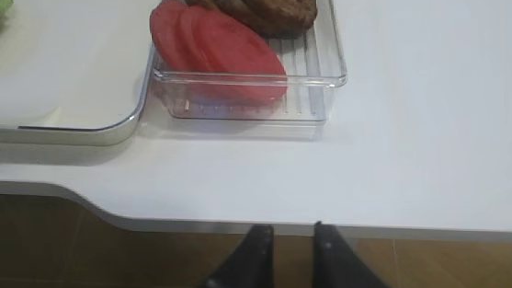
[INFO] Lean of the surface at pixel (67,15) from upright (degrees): 90°
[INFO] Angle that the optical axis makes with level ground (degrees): 51°
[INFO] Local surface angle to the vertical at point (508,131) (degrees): 90°
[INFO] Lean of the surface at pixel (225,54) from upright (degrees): 55°
